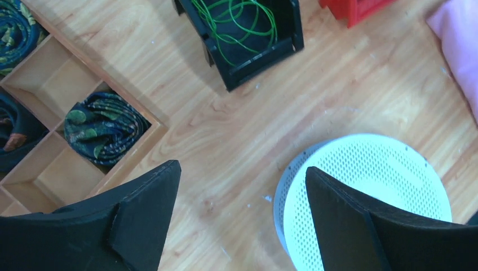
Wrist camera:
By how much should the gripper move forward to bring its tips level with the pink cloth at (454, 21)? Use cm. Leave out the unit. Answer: 26.6
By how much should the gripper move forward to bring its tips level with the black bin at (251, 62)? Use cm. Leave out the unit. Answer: 19.0
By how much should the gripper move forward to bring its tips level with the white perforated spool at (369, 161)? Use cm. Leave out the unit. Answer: 8.2
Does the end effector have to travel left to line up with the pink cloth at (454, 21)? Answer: no
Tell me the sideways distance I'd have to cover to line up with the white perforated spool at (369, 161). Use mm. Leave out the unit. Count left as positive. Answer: -147
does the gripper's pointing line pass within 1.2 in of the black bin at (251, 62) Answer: no
